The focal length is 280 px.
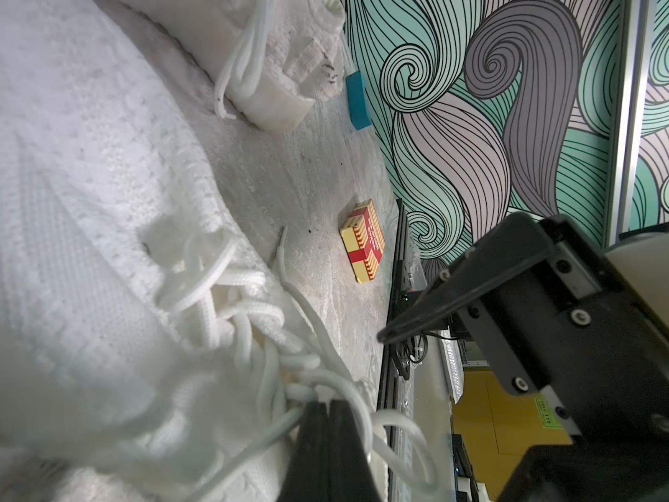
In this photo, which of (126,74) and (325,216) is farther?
(325,216)

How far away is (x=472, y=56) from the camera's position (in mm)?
540

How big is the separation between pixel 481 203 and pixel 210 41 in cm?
68.3

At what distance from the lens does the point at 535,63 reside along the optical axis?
52.7 centimetres

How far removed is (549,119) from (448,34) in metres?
0.25

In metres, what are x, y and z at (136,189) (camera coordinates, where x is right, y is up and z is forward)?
(-0.063, 0.018, 0.088)

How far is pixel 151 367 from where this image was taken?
7.8 centimetres

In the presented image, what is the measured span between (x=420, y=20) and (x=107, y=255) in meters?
0.64

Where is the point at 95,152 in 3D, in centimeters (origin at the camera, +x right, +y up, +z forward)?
(-6.8, 2.6, 7.9)

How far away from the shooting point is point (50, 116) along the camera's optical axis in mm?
70

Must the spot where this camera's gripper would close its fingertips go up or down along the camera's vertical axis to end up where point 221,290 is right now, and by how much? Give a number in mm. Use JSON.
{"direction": "up", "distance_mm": 40}

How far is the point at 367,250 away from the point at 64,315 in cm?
27.7

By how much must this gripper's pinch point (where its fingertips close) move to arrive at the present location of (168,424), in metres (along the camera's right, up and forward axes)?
(-0.046, 0.005, -0.014)

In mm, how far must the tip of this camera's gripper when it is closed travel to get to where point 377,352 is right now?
271

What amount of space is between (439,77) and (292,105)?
0.50 meters

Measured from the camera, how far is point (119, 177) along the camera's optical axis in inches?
3.30

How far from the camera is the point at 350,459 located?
0.07 meters

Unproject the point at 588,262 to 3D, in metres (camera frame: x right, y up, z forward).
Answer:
(0.113, -0.005, 0.129)

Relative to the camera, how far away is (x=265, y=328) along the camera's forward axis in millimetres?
98

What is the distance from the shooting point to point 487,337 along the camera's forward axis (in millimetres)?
153

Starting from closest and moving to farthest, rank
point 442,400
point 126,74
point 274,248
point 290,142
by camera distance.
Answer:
point 126,74, point 274,248, point 290,142, point 442,400

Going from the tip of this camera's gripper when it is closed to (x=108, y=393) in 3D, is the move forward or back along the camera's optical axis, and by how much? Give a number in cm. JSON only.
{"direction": "back", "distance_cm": 2.3}

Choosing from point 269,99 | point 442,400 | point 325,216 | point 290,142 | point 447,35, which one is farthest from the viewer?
point 442,400

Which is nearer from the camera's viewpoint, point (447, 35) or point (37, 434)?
point (37, 434)

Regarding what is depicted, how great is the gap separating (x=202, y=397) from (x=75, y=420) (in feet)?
0.10

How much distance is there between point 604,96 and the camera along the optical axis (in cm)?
53.2

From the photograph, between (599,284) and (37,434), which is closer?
(37,434)
